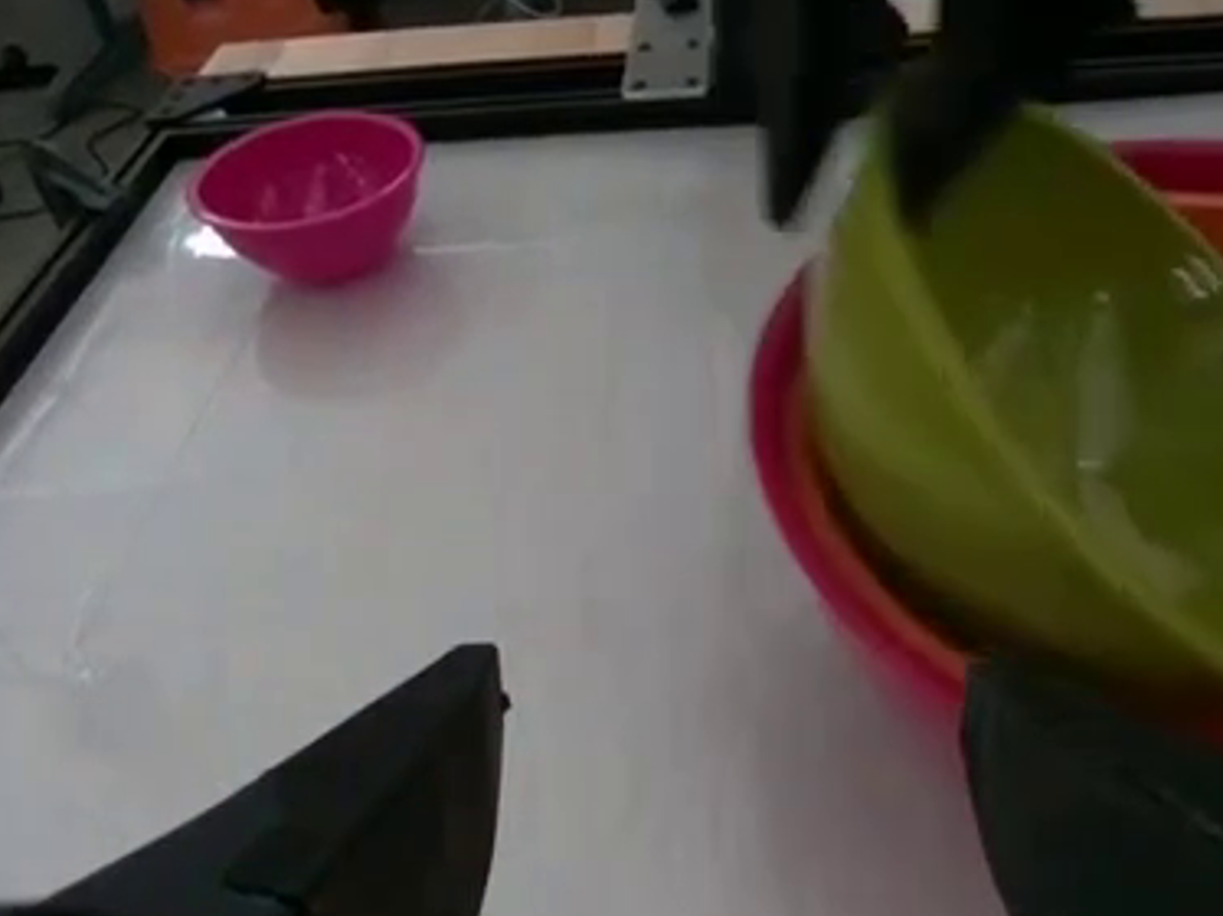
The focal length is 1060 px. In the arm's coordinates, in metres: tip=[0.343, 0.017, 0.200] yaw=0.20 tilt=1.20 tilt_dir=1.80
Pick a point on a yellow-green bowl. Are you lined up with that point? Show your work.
Yellow-green bowl: pixel (1097, 462)
Going straight down, the gripper lands: below the image
Offset right in the image: about 0.105 m
Offset up in the image: about 0.166 m
Image right, in the arm's axes = (cos(yaw), sin(yaw)) = (cos(0.20), sin(0.20)) = (0.980, 0.199)
Image up, in the arm's axes = (-sin(yaw), cos(yaw)) = (-0.199, 0.980)
Move = offset right * image right + offset up * image up = 0.105 * (0.980, 0.199) + 0.166 * (-0.199, 0.980) = (0.070, 0.184) m
Target = tip + move = (0.343, 0.017) + (0.070, 0.184) = (0.413, 0.201) m
Distance to move = sqrt(0.070^2 + 0.184^2) = 0.197 m
Lined up (within 0.02 m)? 0.197 >= 0.02, so no
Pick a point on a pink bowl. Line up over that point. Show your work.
Pink bowl: pixel (312, 233)
Going straight down, the gripper lands: below the image
Offset right in the image: about -0.184 m
Offset up in the image: about 0.388 m
Image right, in the arm's axes = (cos(yaw), sin(yaw)) = (cos(0.20), sin(0.20)) = (0.980, 0.199)
Image up, in the arm's axes = (-sin(yaw), cos(yaw)) = (-0.199, 0.980)
Move = offset right * image right + offset up * image up = -0.184 * (0.980, 0.199) + 0.388 * (-0.199, 0.980) = (-0.258, 0.344) m
Target = tip + move = (0.343, 0.017) + (-0.258, 0.344) = (0.085, 0.361) m
Distance to move = sqrt((-0.258)^2 + 0.344^2) = 0.430 m
Already lined up (within 0.02 m)? 0.430 >= 0.02, so no
